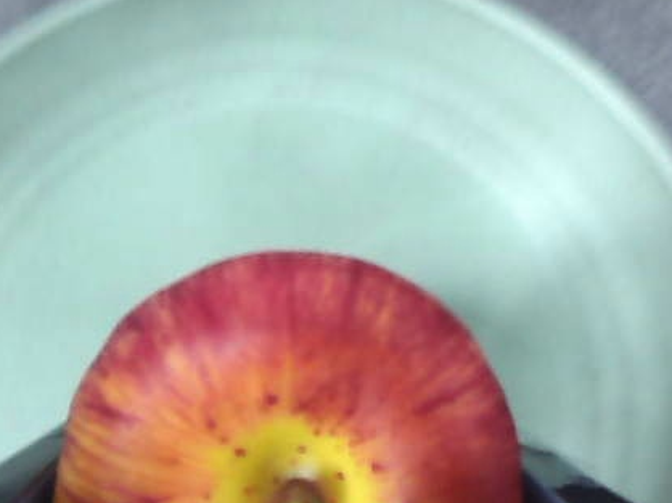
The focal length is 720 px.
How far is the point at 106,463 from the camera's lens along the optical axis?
89 millimetres

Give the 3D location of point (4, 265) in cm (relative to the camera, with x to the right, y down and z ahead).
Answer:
(-8.6, 0.4, 18.3)

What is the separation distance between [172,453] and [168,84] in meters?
0.132

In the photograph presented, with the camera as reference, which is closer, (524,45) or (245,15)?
(524,45)

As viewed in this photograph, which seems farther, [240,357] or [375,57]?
[375,57]

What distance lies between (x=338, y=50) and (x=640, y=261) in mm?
92

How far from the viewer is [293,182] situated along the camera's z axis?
18.7 cm

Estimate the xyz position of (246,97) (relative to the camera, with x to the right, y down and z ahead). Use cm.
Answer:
(-2.4, -4.1, 19.5)

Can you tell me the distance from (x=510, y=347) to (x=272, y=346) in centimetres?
9.3

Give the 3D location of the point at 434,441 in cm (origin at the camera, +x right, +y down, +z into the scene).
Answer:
(1.3, 2.4, 9.3)

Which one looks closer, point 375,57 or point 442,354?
point 442,354

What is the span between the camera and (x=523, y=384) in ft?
0.551

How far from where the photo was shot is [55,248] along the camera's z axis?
184 mm

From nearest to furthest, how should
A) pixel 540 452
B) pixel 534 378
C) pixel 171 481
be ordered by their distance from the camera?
1. pixel 171 481
2. pixel 540 452
3. pixel 534 378

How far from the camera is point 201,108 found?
195 mm

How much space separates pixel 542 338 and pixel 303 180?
70 millimetres

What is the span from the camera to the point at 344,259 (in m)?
0.099

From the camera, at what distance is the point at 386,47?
0.193 metres

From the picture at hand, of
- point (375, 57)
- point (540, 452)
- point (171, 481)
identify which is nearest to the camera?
point (171, 481)

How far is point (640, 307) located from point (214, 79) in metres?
0.121

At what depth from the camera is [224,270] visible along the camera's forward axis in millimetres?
97

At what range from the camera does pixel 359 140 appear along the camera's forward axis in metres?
0.190
